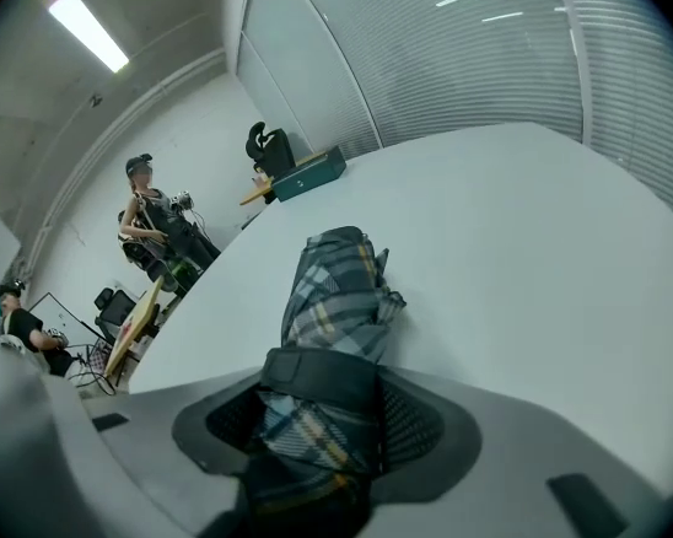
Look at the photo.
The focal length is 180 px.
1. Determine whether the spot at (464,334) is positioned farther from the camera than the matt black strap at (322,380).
yep
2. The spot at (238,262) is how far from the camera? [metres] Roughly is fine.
It's 0.41 m away.
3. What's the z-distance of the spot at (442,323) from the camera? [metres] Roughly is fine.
0.13 m or so.
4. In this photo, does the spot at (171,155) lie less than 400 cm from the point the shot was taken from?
yep
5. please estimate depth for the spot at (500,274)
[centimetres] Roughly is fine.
The camera is 13 cm from the spot at (500,274).
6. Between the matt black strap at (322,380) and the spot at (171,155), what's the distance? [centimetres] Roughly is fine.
Looks like 334 cm.
